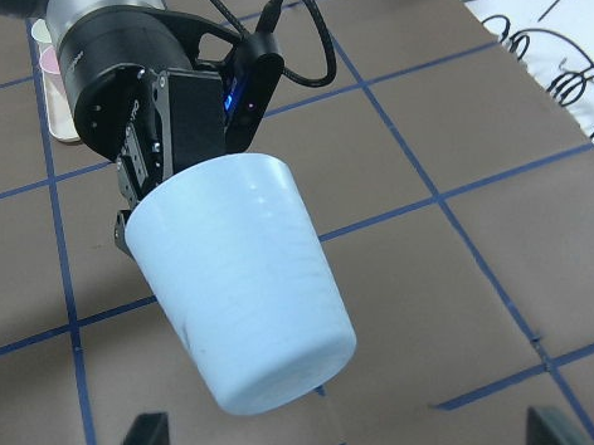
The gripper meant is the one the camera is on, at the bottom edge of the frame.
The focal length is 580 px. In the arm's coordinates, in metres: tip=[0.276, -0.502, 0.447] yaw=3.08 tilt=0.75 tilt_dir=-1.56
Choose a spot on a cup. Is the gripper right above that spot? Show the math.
Cup: at (224, 244)
Going straight down, the gripper lands: below the picture
Offset right in the picture ≈ -0.040 m
Offset up in the picture ≈ 0.071 m
Picture right, in the arm's axes = (cos(yaw), sin(yaw)) = (cos(3.08), sin(3.08)) = (-0.998, 0.062)
Picture up, in the arm's axes = (-sin(yaw), cos(yaw)) = (-0.062, -0.998)
Move = offset right × picture right + offset up × picture up = -0.040 × (-0.998, 0.062) + 0.071 × (-0.062, -0.998) = (0.036, -0.073) m
Goal = tip + move = (0.276, -0.502) + (0.036, -0.073) = (0.312, -0.575) m
Length of the move = √(0.036² + (-0.073)²) = 0.081 m
Lined up (within 0.02 m)? 0.081 ≥ 0.02, so no
